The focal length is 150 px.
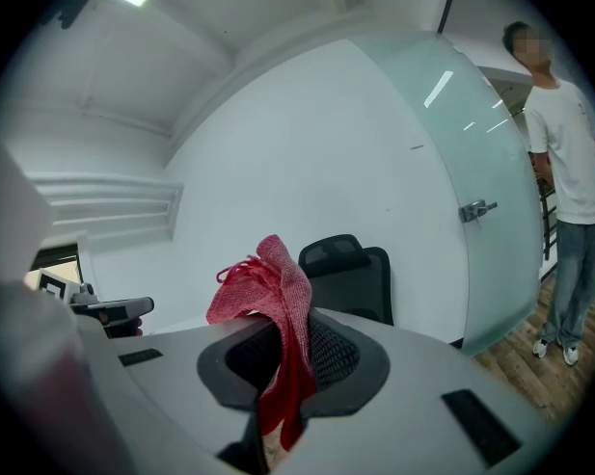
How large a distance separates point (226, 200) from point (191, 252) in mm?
725

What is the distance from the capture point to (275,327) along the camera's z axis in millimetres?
83

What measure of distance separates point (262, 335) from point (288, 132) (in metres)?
1.033

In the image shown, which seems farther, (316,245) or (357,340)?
(316,245)

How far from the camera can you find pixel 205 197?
43.91 inches

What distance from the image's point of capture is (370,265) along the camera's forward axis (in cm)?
63.5

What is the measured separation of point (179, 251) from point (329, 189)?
1.669m

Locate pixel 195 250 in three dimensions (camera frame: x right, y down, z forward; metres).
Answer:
(-0.996, 0.132, 1.254)

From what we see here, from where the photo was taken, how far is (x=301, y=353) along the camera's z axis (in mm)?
81

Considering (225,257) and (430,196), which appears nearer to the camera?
(430,196)

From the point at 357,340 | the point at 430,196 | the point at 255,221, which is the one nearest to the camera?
the point at 357,340

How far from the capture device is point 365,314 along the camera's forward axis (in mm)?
643

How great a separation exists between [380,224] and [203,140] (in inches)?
62.96

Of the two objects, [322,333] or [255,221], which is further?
[255,221]

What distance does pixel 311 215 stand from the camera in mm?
826

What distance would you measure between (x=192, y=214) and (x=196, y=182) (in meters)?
0.301

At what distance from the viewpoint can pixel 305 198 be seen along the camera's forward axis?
0.827m

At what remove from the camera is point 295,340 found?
3.27 inches

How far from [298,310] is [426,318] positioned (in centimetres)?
101.4

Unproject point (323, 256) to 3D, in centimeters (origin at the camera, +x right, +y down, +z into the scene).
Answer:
(12.5, 9.3, 69.1)

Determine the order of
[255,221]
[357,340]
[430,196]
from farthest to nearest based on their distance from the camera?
[255,221], [430,196], [357,340]

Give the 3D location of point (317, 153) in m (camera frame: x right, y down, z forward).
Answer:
(0.116, -0.485, 0.768)

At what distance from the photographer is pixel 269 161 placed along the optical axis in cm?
87.7
